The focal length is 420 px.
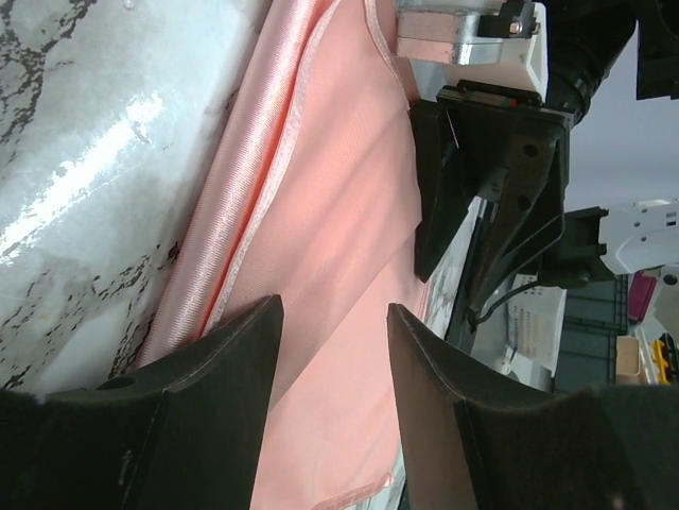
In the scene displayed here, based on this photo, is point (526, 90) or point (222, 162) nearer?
point (222, 162)

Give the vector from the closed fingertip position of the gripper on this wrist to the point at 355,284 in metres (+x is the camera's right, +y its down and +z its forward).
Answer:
(0.013, -0.007, 0.062)

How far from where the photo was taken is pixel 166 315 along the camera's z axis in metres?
0.112

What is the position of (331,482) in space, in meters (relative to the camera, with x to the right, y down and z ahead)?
(-0.006, 0.115, 0.214)

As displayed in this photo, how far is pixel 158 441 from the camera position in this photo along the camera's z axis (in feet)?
0.212

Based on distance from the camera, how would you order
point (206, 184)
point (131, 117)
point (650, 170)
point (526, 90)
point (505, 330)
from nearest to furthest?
point (131, 117) < point (206, 184) < point (526, 90) < point (650, 170) < point (505, 330)

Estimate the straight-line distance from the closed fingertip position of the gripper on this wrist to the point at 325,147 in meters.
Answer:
0.068

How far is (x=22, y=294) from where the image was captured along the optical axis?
8.2cm

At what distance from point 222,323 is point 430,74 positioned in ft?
0.777

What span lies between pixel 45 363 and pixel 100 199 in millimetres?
37

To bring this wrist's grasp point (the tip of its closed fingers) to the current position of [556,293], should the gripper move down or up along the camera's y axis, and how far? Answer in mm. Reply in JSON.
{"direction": "down", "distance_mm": 47}

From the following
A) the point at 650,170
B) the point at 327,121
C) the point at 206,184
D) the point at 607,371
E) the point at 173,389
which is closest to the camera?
the point at 173,389

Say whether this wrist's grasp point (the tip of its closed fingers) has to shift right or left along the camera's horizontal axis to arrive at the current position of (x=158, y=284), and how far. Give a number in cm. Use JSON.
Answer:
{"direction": "left", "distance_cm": 4.2}

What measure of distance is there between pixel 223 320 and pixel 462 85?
195 mm

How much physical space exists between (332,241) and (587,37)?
207 millimetres

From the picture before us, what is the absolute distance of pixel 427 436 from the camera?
7.9cm

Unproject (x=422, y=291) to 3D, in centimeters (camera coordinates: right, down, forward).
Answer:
(6.2, 2.4, 32.2)

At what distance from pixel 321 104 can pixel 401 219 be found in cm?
10.7

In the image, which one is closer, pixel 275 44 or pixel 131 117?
pixel 131 117

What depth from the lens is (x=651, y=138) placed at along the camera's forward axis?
681 millimetres

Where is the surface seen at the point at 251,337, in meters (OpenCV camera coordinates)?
(-0.027, 0.023, 0.124)

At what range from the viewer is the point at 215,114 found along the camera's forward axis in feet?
0.397

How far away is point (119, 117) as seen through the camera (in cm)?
9.5

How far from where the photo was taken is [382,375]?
0.863 ft

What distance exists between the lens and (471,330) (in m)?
0.531

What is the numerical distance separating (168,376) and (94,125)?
5.7 cm

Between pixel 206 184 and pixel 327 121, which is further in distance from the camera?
pixel 327 121
